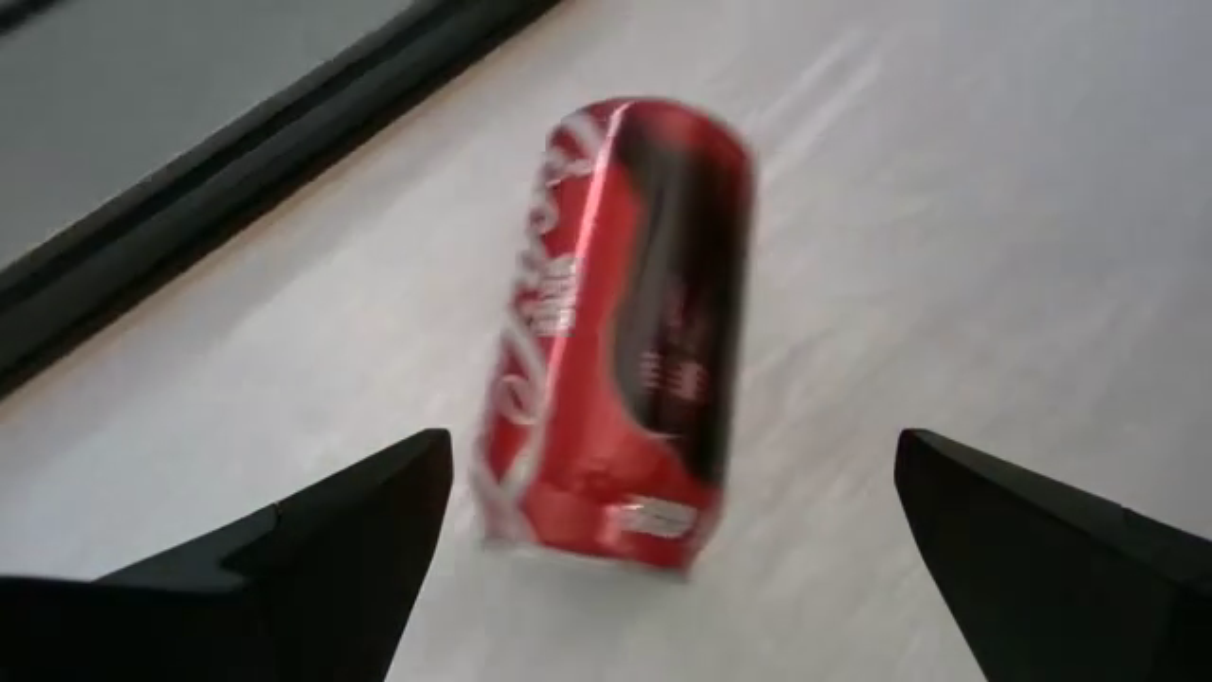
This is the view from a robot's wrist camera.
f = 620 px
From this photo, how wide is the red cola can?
Best guess: 57 mm.
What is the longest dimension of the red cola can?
Probably 111 mm.
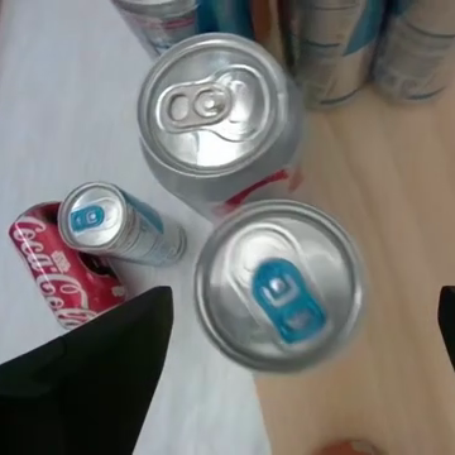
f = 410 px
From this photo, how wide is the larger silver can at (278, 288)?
Best guess: 51 mm.
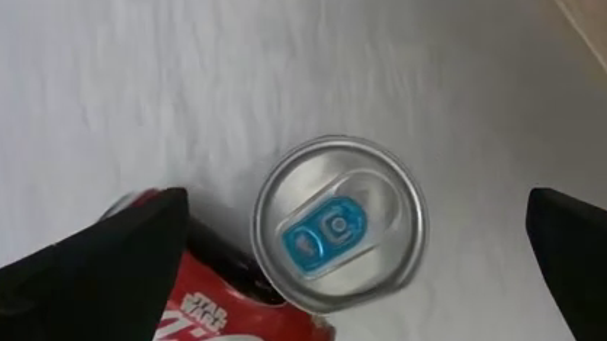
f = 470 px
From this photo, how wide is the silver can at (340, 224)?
Best guess: 52 mm.
